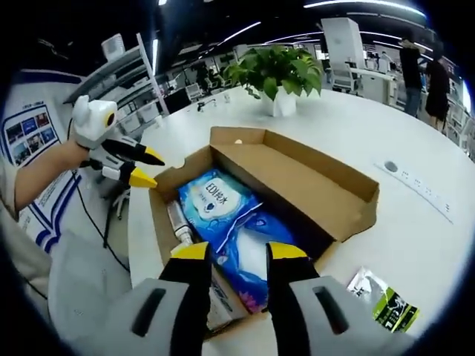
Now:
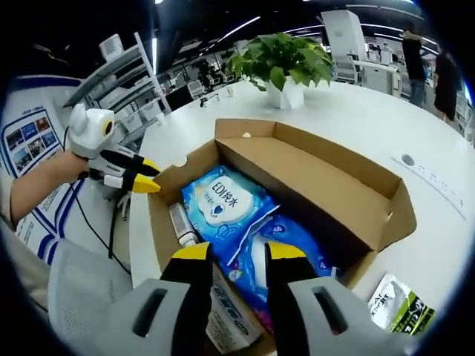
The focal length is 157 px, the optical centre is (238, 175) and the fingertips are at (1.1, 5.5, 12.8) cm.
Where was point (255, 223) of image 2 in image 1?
[240, 217]
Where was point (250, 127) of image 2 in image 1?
[242, 134]
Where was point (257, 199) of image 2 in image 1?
[244, 198]
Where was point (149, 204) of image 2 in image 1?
[150, 197]
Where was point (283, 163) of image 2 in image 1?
[268, 168]
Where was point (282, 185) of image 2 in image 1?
[265, 186]
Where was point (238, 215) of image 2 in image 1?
[227, 211]
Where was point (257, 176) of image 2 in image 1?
[244, 178]
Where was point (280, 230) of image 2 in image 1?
[262, 224]
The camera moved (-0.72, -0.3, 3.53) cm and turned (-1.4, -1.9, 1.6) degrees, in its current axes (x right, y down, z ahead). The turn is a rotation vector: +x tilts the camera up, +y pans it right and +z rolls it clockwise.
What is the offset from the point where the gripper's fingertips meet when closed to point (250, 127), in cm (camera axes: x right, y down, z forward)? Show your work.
In image 1: (242, 134)
Lens distortion: small
Corrected for the turn = (242, 134) rotated by (1.4, 1.9, -1.6) degrees = (246, 130)
Disparity in x = 246 - 250 = -4 px, too small to triangulate
Estimated depth ≈ 32.1 cm
Right of the camera ≈ 2.6 cm
Down from the camera ≈ -10.3 cm
Offset = (right, down, depth) - fingertips = (2.6, -10.3, 32.1) - (1.1, 5.5, 12.8) = (1.5, -15.8, 19.3) cm
Would closing now pinch that exact spot? no
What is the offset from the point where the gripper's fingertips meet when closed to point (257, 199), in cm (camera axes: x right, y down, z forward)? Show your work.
In image 1: (244, 198)
Lens distortion: small
Corrected for the turn = (244, 198) rotated by (1.4, 1.9, -1.6) degrees = (250, 194)
Disparity in x = 250 - 257 = -7 px, too small to triangulate
Estimated depth ≈ 20.1 cm
Right of the camera ≈ 2.6 cm
Down from the camera ≈ 3.2 cm
Offset = (right, down, depth) - fingertips = (2.6, 3.2, 20.1) - (1.1, 5.5, 12.8) = (1.5, -2.3, 7.3) cm
Would closing now pinch that exact spot? no
